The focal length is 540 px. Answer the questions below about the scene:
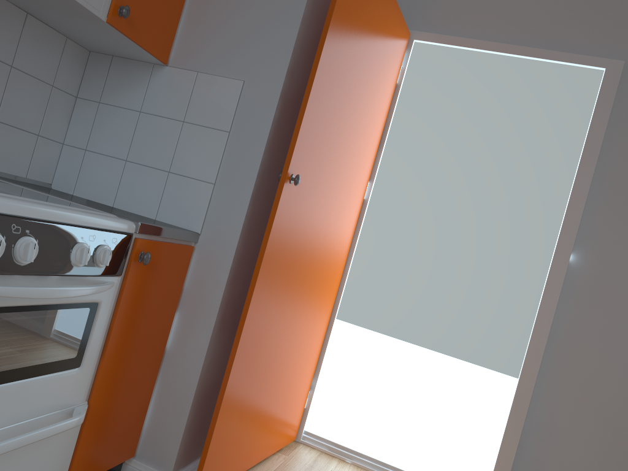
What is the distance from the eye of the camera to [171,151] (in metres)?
1.94

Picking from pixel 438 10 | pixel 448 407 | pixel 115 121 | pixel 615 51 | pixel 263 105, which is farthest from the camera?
pixel 448 407

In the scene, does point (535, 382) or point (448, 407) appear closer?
point (535, 382)

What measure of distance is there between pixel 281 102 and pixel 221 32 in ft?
1.13

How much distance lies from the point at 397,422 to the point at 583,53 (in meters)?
5.93

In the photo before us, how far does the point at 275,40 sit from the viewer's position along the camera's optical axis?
1863 mm

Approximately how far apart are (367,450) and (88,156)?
4.95 m

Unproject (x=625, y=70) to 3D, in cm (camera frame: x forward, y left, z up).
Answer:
(236, -142, 69)

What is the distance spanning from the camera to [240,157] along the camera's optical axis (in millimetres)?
1860

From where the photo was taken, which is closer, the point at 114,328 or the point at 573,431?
the point at 114,328

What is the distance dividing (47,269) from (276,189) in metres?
0.97

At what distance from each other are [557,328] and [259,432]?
134cm

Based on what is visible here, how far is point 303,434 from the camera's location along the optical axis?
2.61m

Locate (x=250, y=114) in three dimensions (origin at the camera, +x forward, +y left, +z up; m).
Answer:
(1.86, 0.16, 0.39)

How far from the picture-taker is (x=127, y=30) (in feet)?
5.69

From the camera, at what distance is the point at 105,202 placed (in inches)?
78.7

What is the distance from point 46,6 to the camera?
1.66 m

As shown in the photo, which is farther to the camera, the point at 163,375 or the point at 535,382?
the point at 535,382

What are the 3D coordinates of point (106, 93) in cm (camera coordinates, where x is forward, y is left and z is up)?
(205, 72, 51)

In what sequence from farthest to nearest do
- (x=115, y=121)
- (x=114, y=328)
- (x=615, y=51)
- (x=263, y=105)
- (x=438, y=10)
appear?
1. (x=438, y=10)
2. (x=615, y=51)
3. (x=115, y=121)
4. (x=263, y=105)
5. (x=114, y=328)

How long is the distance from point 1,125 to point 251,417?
1347 mm

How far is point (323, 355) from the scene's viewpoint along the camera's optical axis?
8.55 feet

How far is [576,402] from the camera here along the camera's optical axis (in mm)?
2294
